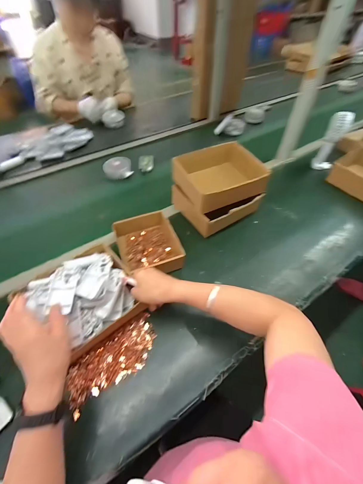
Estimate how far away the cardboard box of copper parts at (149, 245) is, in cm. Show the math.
Opposite edges: (119, 255), (179, 239)
Real span ≈ 15.7 cm
Apparent span = √((179 − 119)² + (255 − 239)²) = 62 px
Focal length ≈ 220 px
Depth = focal length × real span / apparent span = 220 × 15.7 / 62 = 55.7 cm
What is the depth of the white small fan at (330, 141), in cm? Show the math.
Opposite edges: (347, 111), (317, 170)
Real span ≈ 23.8 cm
Apparent span = √((347 − 317)² + (170 − 111)²) = 66 px
Depth = focal length × real span / apparent span = 220 × 23.8 / 66 = 79.3 cm
